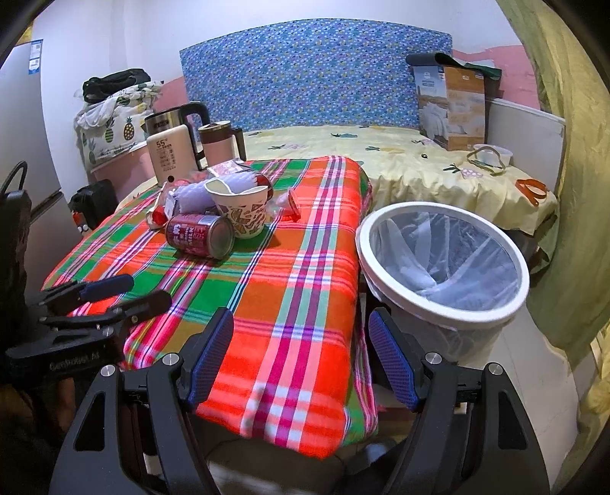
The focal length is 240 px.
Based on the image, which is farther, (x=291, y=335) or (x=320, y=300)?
(x=320, y=300)

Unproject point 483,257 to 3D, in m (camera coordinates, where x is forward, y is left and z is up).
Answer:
(0.286, -0.292, -0.008)

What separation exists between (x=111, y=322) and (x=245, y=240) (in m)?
0.21

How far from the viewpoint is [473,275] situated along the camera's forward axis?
0.30 m

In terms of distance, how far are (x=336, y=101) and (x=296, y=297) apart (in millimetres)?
1523

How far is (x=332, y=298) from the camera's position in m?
0.21

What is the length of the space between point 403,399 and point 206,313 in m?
0.19

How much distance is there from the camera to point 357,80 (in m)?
1.19

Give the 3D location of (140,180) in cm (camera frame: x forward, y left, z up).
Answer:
(104.2, 87.7, 39.8)

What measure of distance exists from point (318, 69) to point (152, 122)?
1.21m

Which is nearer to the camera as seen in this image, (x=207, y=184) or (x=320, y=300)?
(x=320, y=300)

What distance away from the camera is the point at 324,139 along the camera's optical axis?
3.789 feet

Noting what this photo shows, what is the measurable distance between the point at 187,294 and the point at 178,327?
44mm

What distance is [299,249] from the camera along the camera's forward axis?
278 mm

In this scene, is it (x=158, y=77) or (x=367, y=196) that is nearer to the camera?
(x=367, y=196)

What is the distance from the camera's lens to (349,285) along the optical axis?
0.23 metres

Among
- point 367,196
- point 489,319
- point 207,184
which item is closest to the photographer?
point 489,319

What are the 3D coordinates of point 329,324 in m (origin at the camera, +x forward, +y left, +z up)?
(0.191, -0.026, -0.061)

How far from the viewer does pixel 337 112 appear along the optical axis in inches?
53.04

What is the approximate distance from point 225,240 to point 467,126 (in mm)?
1392

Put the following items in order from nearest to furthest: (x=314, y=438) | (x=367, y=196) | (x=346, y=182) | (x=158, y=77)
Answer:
(x=314, y=438) < (x=346, y=182) < (x=367, y=196) < (x=158, y=77)

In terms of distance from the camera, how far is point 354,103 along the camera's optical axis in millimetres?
1295

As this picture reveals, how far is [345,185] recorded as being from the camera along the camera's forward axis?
16.52 inches
